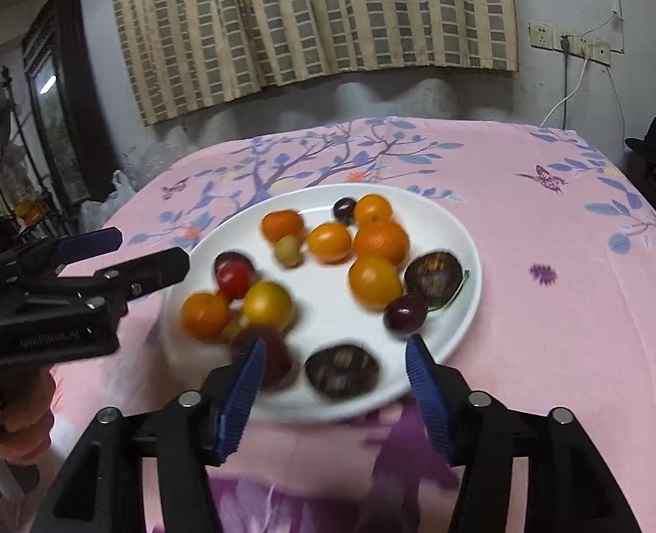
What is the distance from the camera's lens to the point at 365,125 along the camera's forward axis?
507 mm

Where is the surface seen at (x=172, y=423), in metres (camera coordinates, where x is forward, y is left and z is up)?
(0.064, 0.041, -0.041)

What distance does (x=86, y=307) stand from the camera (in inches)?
3.18

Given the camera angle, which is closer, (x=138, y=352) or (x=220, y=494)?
(x=220, y=494)

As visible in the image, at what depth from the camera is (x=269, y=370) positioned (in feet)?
0.526

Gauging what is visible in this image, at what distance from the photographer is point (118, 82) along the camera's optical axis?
0.983 metres

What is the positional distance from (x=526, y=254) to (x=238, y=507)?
295 mm

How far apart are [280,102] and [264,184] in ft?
2.352

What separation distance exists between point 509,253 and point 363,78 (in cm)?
85.6

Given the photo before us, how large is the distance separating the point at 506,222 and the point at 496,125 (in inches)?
12.44

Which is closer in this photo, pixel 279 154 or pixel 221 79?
pixel 279 154

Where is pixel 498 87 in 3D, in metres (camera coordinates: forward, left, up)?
(0.731, -0.550, 0.584)

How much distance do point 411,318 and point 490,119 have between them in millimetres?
961

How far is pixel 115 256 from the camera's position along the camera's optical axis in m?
0.370

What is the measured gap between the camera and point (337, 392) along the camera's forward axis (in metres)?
0.148

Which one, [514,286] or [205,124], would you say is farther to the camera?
[205,124]

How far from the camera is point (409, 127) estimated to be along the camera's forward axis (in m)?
0.489

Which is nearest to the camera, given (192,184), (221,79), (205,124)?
(192,184)

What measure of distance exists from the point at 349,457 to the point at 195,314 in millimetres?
144

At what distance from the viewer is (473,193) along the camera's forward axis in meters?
0.314

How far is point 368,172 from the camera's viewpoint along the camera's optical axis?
1.248ft

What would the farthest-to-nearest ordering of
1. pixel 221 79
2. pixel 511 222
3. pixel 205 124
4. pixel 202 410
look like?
pixel 205 124 → pixel 221 79 → pixel 511 222 → pixel 202 410

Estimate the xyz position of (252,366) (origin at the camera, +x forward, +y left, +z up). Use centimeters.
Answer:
(10.1, 2.7, -3.6)
